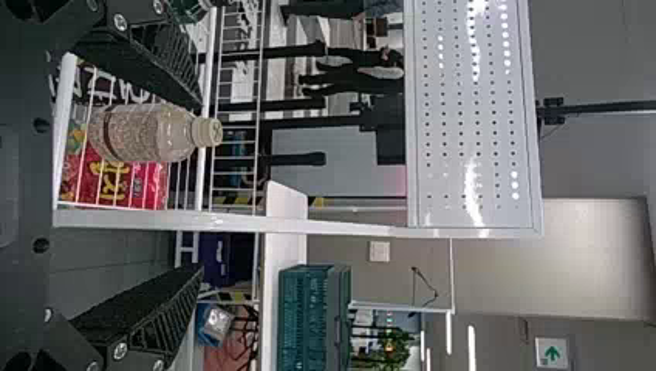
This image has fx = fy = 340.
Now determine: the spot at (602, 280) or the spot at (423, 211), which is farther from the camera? It would be the spot at (602, 280).
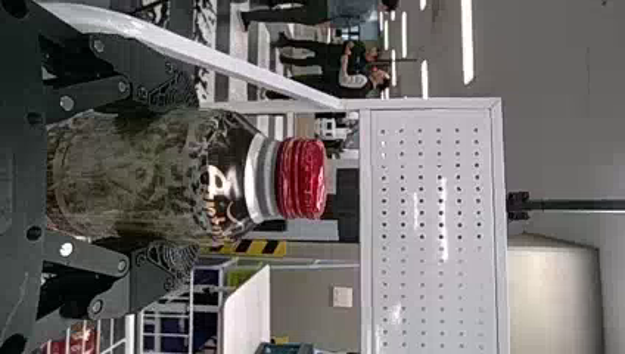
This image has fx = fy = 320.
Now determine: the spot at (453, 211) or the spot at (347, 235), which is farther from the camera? It would be the spot at (347, 235).
